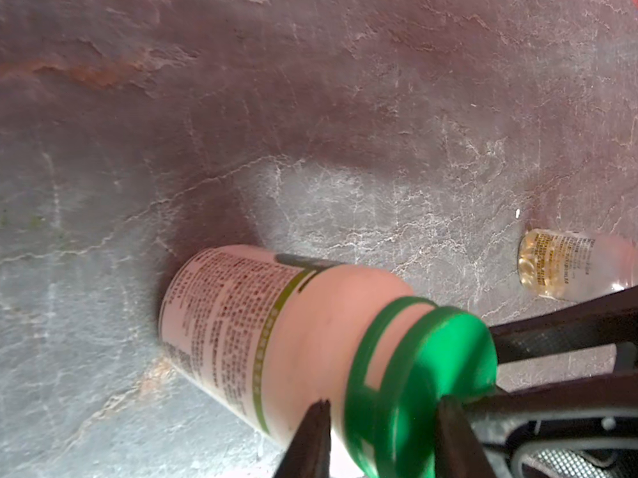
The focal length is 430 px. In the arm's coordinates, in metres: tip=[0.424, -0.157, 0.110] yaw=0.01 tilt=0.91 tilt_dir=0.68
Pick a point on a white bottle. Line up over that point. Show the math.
White bottle: pixel (287, 332)
Going straight down, the gripper lands at: (379, 426)
Error right in the image ≈ -0.005 m
Error up in the image ≈ 0.014 m
Image right, in the arm's axes = (cos(yaw), sin(yaw)) = (cos(0.01), sin(0.01)) = (1.000, 0.010)
Image up, in the arm's axes = (-sin(yaw), cos(yaw)) = (-0.010, 1.000)
Move = error right · image right + error up · image up = -0.005 · (1.000, 0.010) + 0.014 · (-0.010, 1.000) = (-0.005, 0.014) m
Target = tip + move = (0.424, -0.157) + (-0.005, 0.014) = (0.419, -0.143) m
Distance to move = √((-0.005)² + 0.014²) = 0.015 m
Lined up already (within 0.02 m)? 0.015 < 0.02, so yes
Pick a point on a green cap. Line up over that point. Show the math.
Green cap: pixel (445, 359)
Going straight down, the gripper lands at: (379, 426)
Error right in the image ≈ 0.012 m
Error up in the image ≈ 0.013 m
Image right, in the arm's axes = (cos(yaw), sin(yaw)) = (cos(0.01), sin(0.01)) = (1.000, 0.010)
Image up, in the arm's axes = (-sin(yaw), cos(yaw)) = (-0.010, 1.000)
Move = error right · image right + error up · image up = 0.012 · (1.000, 0.010) + 0.013 · (-0.010, 1.000) = (0.012, 0.013) m
Target = tip + move = (0.424, -0.157) + (0.012, 0.013) = (0.436, -0.144) m
Distance to move = √(0.012² + 0.013²) = 0.018 m
Lined up already (within 0.02 m)? 0.018 < 0.02, so yes
